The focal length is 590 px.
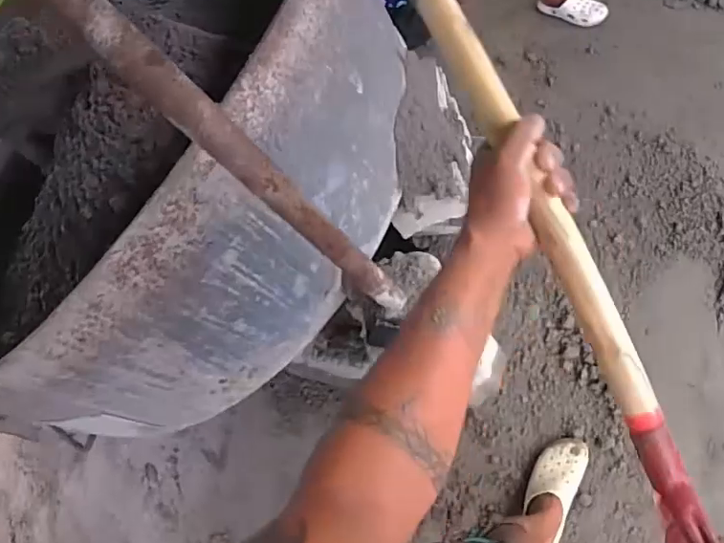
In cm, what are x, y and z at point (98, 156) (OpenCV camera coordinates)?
(-43.2, -19.8, 89.3)

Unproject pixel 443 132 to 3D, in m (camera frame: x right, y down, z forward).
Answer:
(0.160, -0.284, 1.171)

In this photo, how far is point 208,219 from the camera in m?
0.79

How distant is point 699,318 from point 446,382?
1.26 meters

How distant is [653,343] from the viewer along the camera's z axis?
4.683ft

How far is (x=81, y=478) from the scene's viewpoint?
2004mm

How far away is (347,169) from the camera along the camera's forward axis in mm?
1008

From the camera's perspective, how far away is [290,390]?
1704 millimetres

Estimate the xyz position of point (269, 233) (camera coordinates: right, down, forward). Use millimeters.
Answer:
(-142, -59, 901)

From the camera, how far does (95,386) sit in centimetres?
87.4

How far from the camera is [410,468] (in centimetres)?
38.8

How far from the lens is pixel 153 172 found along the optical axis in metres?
0.88

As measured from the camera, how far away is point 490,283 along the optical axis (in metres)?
0.46
